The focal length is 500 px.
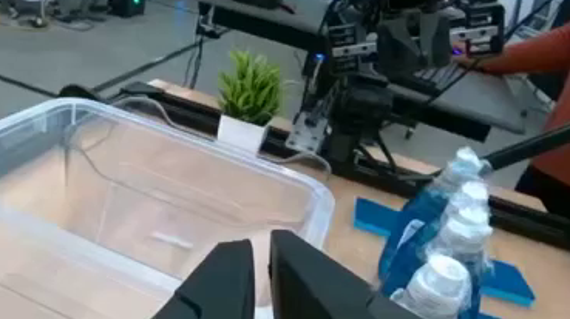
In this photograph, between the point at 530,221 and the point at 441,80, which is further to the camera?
the point at 441,80

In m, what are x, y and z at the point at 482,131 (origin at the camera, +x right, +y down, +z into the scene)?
(0.413, -0.059, 1.134)

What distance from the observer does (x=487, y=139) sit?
1145mm

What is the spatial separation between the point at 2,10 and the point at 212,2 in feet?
12.03

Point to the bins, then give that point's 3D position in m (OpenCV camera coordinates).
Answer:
(116,187), at (-0.164, 0.027, 0.469)

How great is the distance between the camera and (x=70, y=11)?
435.2cm

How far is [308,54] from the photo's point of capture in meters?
1.20

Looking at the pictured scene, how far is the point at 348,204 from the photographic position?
28.60 inches

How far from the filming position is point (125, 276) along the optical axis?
25.1cm

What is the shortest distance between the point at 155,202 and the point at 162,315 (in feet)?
1.35

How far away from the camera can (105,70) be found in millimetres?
3368

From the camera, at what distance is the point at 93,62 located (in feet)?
11.37

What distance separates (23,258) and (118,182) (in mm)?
185

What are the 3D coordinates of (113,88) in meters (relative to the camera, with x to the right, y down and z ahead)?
(-1.106, -0.459, 3.104)

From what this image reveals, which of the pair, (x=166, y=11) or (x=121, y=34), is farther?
(x=166, y=11)

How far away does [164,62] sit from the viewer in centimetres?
381.6

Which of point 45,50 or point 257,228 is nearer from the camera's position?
point 257,228

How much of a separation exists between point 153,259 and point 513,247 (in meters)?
0.52
